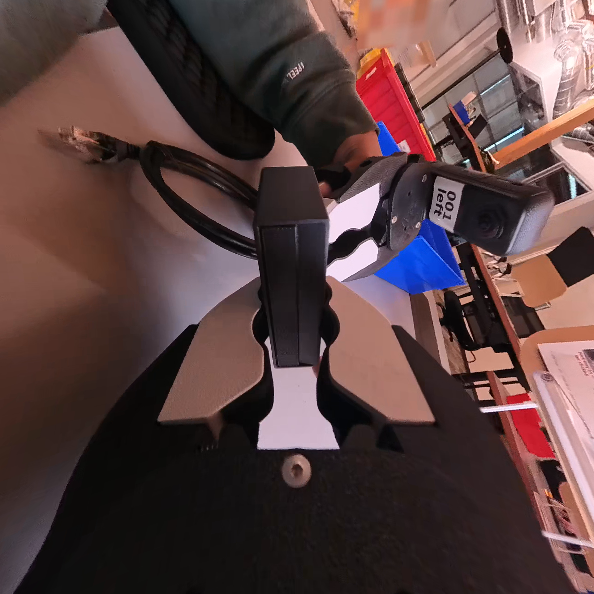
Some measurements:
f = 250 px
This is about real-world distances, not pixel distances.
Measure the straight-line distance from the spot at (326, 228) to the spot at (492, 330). 194.8 cm
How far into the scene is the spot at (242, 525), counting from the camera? 4.3 cm
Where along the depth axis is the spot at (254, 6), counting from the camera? 20.4 cm
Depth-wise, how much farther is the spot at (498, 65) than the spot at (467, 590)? 459.4 cm
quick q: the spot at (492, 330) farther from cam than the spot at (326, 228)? Yes
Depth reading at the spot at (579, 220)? 393.1 cm
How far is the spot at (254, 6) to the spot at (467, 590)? 33.3 cm
